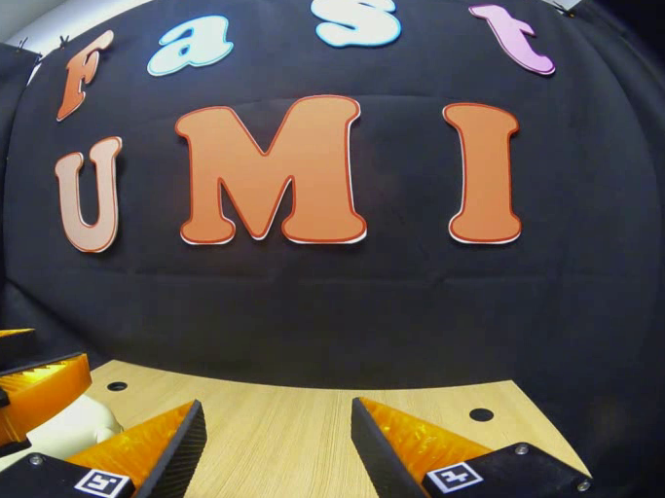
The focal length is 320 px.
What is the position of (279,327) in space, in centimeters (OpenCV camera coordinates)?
(-10.1, 17.6, 59.4)

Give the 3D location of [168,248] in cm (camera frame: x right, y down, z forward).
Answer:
(-32.8, -0.5, 57.0)

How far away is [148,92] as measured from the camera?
530 millimetres

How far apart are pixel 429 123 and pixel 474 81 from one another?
0.16 m

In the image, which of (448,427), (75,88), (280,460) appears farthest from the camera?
(75,88)

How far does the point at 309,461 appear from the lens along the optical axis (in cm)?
39.3

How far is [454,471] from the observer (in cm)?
6.8

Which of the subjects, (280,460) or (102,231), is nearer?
(280,460)

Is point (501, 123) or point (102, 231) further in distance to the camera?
point (102, 231)

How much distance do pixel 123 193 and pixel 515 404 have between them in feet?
3.30

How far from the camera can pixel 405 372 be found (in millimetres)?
605

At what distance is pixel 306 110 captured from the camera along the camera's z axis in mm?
510

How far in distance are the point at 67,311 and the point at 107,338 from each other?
16.3cm

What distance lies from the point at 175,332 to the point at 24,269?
578mm

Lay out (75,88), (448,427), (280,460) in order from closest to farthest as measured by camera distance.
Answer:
(280,460) < (448,427) < (75,88)

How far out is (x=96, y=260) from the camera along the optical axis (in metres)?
0.58

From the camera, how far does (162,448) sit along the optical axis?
80 mm

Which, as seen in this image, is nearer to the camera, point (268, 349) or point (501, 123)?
point (501, 123)

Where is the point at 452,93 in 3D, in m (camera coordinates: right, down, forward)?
(0.239, -0.327, 0.488)

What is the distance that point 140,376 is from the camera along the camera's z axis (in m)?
0.60

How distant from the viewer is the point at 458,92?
0.49 m

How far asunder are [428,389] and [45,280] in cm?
106.8

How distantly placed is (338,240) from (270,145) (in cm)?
22.7
